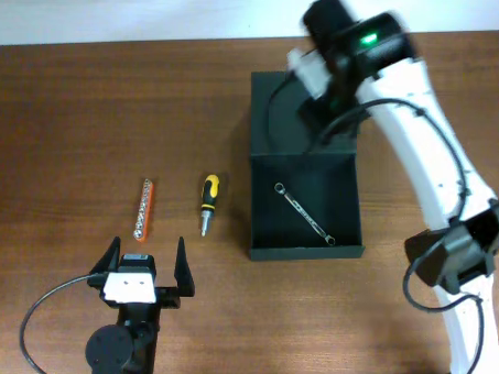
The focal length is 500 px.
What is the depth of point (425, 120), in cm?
52.3
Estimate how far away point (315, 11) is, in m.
0.621
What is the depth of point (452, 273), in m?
0.566
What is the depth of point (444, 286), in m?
0.583
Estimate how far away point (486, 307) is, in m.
0.612
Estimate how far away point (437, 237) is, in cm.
50.8
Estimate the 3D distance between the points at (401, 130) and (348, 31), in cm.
12.0
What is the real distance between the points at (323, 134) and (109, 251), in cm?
35.7
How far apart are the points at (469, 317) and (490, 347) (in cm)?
6.6
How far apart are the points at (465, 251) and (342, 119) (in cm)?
26.3
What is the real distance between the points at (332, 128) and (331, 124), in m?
0.005
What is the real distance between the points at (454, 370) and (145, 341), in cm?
42.2
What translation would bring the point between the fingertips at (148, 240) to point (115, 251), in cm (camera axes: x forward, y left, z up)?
-0.6, 4.9, -1.6
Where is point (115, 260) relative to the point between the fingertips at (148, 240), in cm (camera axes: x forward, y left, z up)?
-0.8, 4.8, -2.9
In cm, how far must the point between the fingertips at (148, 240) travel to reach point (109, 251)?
5.8
